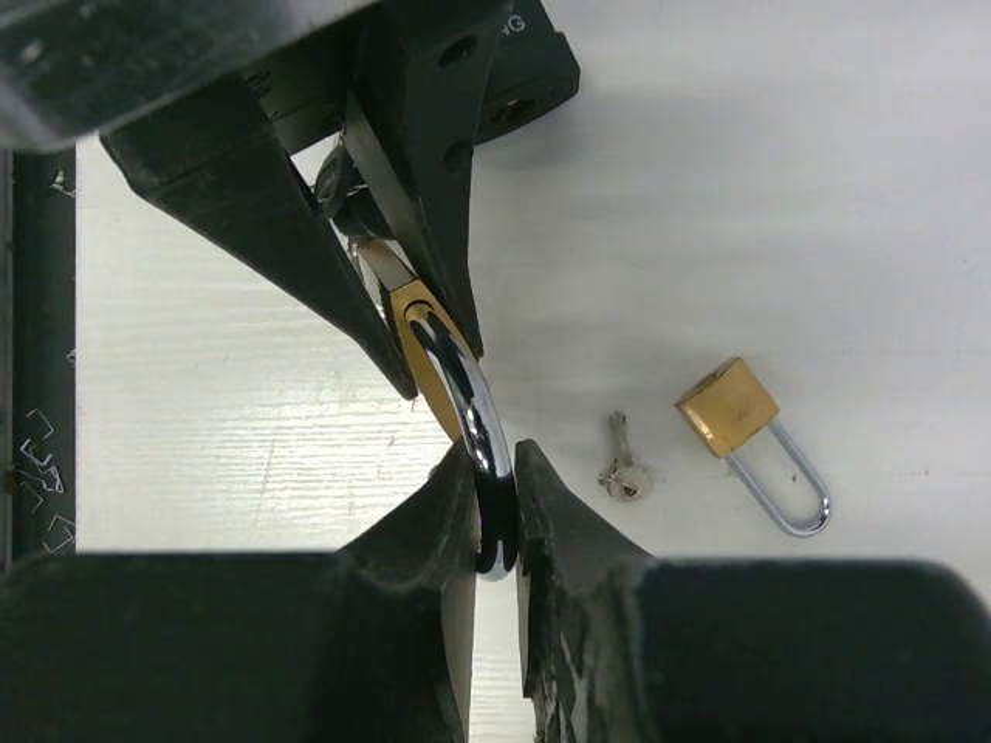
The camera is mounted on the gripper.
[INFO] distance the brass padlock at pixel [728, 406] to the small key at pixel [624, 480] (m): 0.05
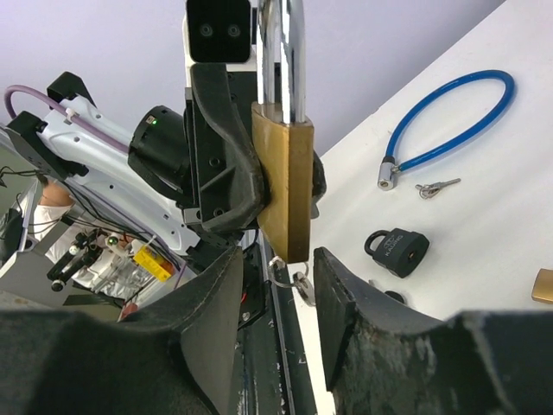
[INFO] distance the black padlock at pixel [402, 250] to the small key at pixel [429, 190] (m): 0.12
